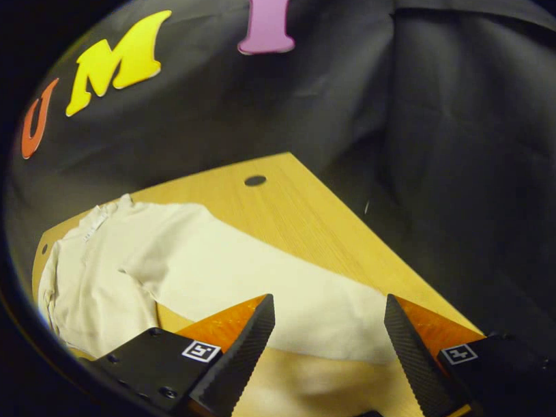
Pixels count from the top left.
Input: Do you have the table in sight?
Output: yes
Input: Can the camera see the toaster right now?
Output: no
